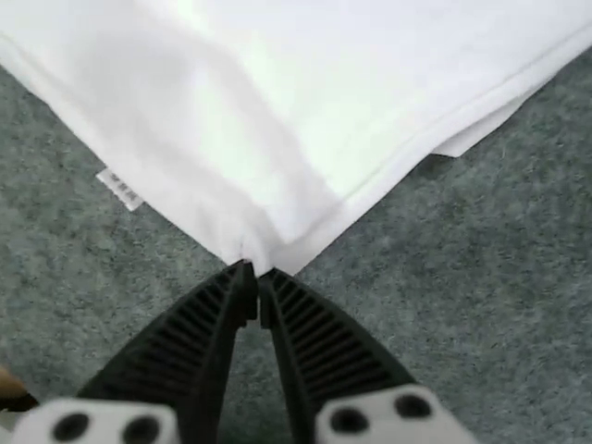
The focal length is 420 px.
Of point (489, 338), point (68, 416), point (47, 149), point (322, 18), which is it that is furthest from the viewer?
point (489, 338)

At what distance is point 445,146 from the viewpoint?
149 millimetres

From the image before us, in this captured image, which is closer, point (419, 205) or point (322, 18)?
point (322, 18)

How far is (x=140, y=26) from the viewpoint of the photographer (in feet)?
0.44

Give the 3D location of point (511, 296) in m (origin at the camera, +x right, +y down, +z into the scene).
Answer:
(0.096, 0.035, 0.185)

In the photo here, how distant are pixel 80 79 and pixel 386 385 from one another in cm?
13.2

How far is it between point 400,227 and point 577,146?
7.0cm

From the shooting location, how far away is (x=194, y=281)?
189 mm

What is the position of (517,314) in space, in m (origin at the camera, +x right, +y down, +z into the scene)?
(0.102, 0.044, 0.190)

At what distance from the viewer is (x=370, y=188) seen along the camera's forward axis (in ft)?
0.50

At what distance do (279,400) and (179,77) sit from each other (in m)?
0.17

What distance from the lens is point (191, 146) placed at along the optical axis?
0.491 feet

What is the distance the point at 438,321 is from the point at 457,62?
11.4 centimetres

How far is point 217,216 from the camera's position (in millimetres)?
158

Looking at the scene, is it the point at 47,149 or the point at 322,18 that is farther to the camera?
the point at 47,149

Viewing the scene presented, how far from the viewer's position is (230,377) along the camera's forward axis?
0.22 metres

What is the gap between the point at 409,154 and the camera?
0.15 metres
